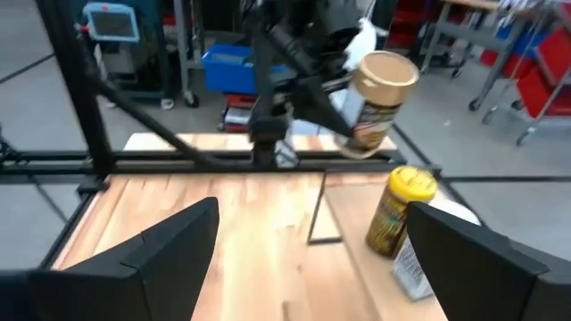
- If the camera's axes are x forward, y right, z down, what are the coordinates of the tan-lidded jar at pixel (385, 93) relative to the camera, in m?
= 0.277, 0.095, -0.067
- Identify the tan lid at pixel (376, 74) and give its position relative to the camera as x, y, z in m, using the axes x forward, y right, z down.
= 0.301, 0.093, -0.092
